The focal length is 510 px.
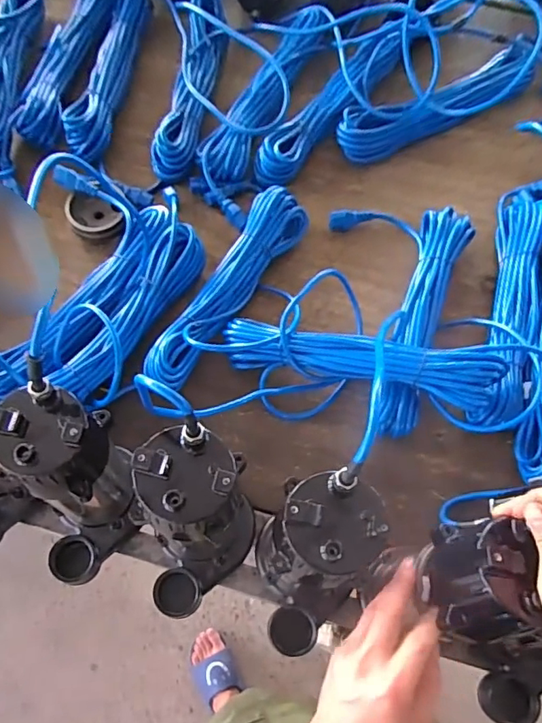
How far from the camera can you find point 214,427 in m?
0.663

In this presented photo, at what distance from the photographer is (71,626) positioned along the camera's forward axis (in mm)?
1225

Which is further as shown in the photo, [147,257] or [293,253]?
[293,253]

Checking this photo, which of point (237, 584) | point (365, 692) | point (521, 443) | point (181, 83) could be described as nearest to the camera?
point (365, 692)

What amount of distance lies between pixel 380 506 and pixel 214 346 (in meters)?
0.336

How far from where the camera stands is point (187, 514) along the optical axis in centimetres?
40.4

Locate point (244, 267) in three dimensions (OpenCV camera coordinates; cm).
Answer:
(-4.0, -11.8, 74.4)

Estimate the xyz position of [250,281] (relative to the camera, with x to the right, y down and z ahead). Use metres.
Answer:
(-0.031, -0.100, 0.752)

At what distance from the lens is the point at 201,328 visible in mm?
690

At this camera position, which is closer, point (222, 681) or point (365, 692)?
point (365, 692)

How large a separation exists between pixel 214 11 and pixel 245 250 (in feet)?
1.599

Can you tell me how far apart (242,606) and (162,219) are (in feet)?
3.314

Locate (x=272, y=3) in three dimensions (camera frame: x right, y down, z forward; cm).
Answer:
(-0.5, -58.7, 101.9)

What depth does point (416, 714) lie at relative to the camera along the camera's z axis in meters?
0.342

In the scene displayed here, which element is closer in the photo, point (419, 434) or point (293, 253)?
point (419, 434)

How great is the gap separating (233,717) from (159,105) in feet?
3.238

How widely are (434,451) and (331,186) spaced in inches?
17.94

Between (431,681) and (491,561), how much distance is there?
10.8cm

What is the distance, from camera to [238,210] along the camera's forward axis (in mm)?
813

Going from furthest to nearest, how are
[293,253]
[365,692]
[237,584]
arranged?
[293,253], [237,584], [365,692]

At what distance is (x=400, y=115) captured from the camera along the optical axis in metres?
0.893

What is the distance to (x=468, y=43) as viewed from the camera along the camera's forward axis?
3.465 feet

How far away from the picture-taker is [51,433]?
43.8cm
